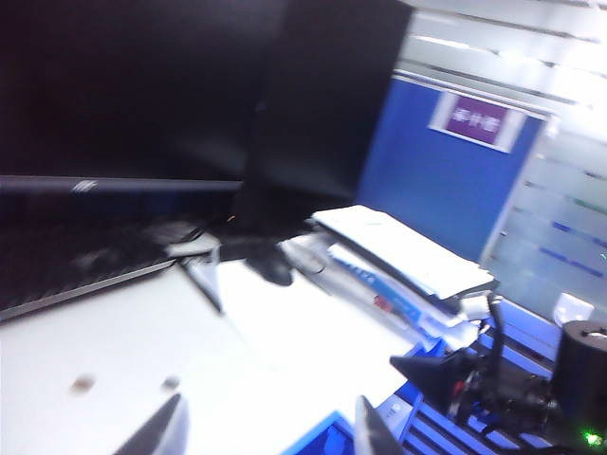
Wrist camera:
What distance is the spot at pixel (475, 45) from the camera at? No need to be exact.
About 47 in.

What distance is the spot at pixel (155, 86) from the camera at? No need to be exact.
About 27 in.

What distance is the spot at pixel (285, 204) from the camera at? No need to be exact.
About 40 in.

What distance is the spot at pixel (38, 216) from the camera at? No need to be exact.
About 28 in.

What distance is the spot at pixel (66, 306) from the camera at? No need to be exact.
About 23 in.

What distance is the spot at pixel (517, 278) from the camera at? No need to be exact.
About 49 in.

